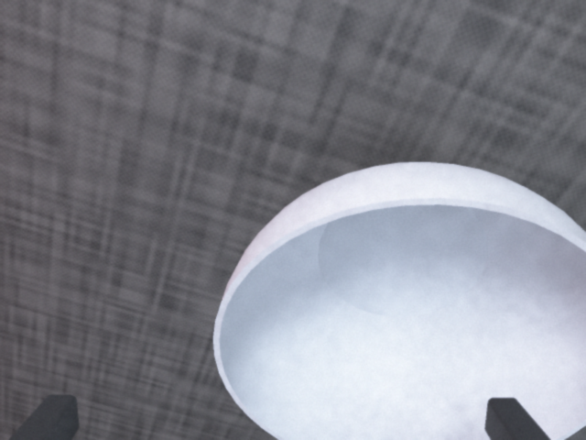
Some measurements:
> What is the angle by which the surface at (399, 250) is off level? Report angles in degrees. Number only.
0
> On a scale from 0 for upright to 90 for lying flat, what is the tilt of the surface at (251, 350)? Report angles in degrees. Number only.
16
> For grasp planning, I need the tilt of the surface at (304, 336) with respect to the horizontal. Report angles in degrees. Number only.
51
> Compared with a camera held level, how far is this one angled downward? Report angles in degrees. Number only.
54
